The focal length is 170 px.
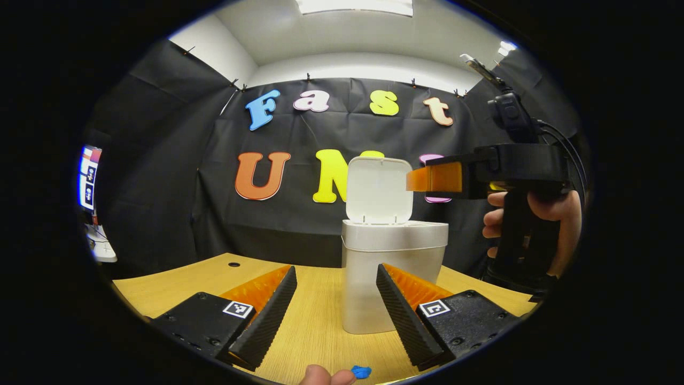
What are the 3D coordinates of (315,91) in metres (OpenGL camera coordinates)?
(-0.157, 0.747, -0.864)

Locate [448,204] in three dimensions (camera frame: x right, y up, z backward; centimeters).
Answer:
(56.1, -4.3, -75.9)

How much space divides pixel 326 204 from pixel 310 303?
18.72 inches

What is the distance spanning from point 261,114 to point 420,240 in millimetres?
1060

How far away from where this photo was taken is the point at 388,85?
0.860 m

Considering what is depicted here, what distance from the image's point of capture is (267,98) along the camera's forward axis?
84.4 centimetres

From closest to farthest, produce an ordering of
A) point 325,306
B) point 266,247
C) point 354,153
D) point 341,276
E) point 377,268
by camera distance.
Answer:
point 377,268, point 325,306, point 341,276, point 266,247, point 354,153

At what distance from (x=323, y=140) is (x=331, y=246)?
1.905 feet

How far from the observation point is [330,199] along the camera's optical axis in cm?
76.4

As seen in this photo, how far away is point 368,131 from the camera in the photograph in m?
0.838

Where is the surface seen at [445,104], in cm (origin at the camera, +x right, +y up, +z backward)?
(71.5, 71.5, -83.5)

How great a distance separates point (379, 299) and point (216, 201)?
2.733 feet

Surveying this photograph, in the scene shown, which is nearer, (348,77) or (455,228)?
(455,228)

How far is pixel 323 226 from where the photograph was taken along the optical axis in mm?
715

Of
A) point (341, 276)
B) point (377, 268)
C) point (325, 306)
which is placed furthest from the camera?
point (341, 276)

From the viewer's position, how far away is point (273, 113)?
2.741ft

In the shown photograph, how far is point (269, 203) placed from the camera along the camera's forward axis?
0.724m

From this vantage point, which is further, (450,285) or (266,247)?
(266,247)

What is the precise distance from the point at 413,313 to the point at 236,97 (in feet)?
4.464

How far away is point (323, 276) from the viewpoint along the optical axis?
0.582 metres

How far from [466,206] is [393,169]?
61.2cm

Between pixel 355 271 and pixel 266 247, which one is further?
pixel 266 247

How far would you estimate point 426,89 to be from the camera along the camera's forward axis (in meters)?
0.875
